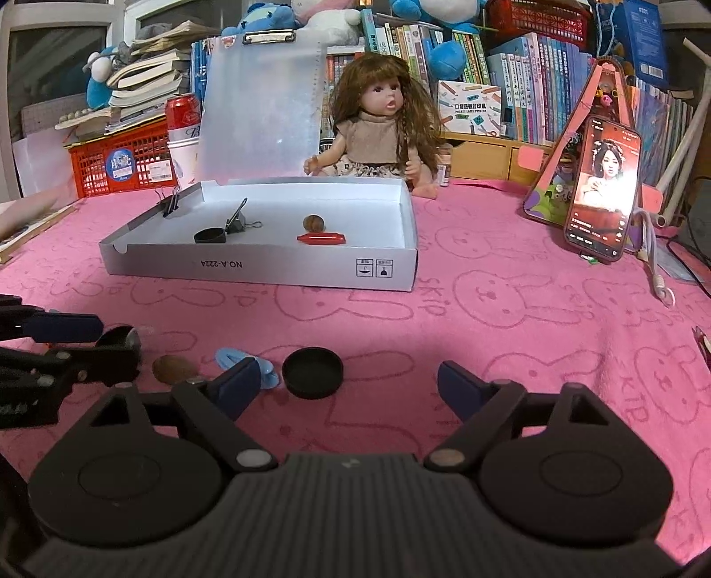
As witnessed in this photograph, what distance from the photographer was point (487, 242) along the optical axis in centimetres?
33.3

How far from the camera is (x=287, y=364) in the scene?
0.577 feet

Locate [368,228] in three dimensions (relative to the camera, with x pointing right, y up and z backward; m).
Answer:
(0.018, 0.058, -0.349)

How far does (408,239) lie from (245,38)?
1.678 feet

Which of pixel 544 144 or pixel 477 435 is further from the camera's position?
pixel 544 144

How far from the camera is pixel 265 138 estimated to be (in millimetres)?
513

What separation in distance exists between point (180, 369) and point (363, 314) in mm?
124

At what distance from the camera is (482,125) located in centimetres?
51.1

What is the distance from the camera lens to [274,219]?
37.3 centimetres

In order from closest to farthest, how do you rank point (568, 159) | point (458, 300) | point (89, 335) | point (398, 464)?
point (398, 464)
point (89, 335)
point (458, 300)
point (568, 159)

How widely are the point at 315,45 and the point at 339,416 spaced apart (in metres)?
0.593

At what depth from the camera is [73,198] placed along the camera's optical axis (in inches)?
23.75

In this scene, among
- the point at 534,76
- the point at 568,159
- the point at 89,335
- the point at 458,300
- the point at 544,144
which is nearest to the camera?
the point at 89,335

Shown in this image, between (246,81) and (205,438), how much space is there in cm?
61.1

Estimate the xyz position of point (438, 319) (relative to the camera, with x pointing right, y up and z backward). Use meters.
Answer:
(0.060, -0.025, -0.223)

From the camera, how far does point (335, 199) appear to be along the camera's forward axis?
432 millimetres

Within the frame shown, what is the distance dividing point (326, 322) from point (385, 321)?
40 mm

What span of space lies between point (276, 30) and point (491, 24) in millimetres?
441

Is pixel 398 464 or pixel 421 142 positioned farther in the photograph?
pixel 421 142

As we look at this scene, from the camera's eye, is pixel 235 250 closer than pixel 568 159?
Yes

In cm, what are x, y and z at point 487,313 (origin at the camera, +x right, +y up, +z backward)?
(9.9, -2.2, -22.7)

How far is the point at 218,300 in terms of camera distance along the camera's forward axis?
9.34 inches

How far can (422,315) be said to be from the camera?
0.225 metres
